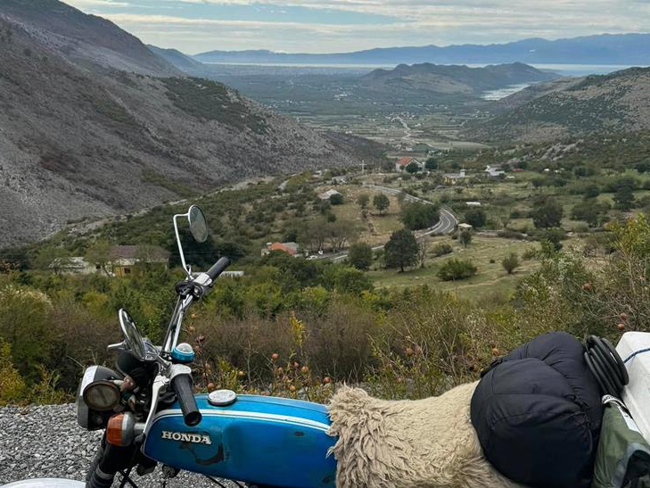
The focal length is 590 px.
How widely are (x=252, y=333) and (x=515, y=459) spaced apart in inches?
305

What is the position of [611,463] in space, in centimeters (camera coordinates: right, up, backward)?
(92, -71, -190)

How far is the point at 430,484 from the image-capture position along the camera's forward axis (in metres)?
2.12

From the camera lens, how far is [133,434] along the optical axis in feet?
6.98

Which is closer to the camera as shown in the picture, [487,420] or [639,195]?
[487,420]

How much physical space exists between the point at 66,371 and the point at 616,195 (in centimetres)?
5444

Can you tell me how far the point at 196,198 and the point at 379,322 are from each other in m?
62.6

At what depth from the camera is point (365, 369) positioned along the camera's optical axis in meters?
8.57

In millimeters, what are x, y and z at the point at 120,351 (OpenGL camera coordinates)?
(-764, -404, -2186)

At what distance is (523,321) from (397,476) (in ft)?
16.5

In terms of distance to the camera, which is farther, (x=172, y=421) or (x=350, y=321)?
(x=350, y=321)

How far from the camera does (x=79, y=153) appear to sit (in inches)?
2909

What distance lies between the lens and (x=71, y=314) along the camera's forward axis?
9833 mm

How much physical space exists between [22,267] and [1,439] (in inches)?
1385

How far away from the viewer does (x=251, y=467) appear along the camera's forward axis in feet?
7.35

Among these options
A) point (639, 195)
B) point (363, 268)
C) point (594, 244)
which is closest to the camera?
point (594, 244)

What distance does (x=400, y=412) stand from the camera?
2351 mm

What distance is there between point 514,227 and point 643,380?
53049 millimetres

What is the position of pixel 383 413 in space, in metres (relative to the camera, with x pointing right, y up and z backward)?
(0.23, -0.67, -2.31)

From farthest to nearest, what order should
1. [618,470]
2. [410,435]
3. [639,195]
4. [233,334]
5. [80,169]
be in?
[80,169] > [639,195] > [233,334] > [410,435] > [618,470]

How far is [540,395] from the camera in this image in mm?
1977

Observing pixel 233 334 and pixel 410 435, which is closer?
pixel 410 435

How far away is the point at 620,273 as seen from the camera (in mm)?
6364
